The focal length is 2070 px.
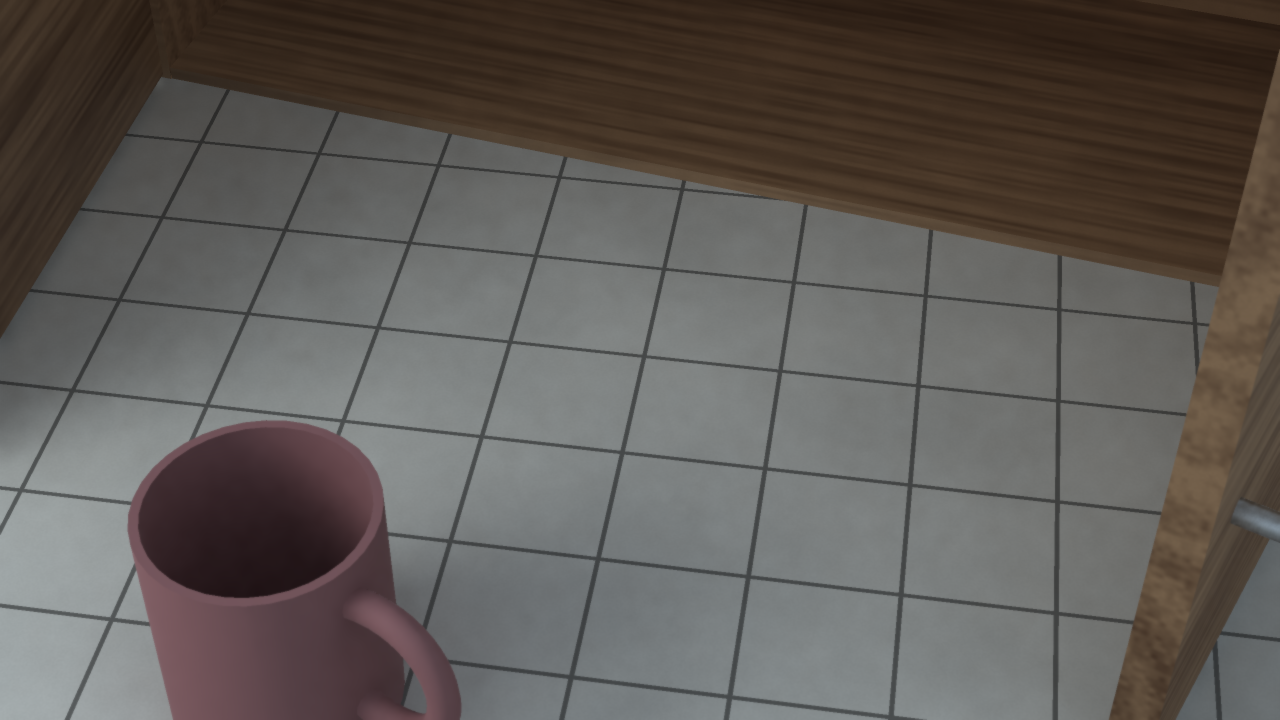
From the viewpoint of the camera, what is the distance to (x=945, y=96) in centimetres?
87.7

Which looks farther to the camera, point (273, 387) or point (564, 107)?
point (564, 107)

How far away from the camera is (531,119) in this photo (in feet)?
2.834

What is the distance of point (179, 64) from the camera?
892mm

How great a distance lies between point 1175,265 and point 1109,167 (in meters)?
0.064

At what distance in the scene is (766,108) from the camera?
2.854 feet

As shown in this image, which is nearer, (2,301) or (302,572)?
(302,572)

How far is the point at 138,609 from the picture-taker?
0.675 meters

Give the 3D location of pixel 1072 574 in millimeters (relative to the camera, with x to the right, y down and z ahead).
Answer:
(144, 71, 687)

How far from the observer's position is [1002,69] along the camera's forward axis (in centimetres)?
89.1

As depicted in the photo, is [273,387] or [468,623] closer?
[468,623]

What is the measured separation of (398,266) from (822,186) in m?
0.173

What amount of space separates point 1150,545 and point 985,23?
1.006 feet

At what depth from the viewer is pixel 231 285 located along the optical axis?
794 millimetres

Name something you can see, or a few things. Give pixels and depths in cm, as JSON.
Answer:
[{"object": "mug", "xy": [267, 542], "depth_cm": 65.4}]

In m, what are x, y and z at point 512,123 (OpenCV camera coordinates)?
(-0.053, -0.099, 0.862)

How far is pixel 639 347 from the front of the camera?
0.769 m

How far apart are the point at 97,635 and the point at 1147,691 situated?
12.97 inches
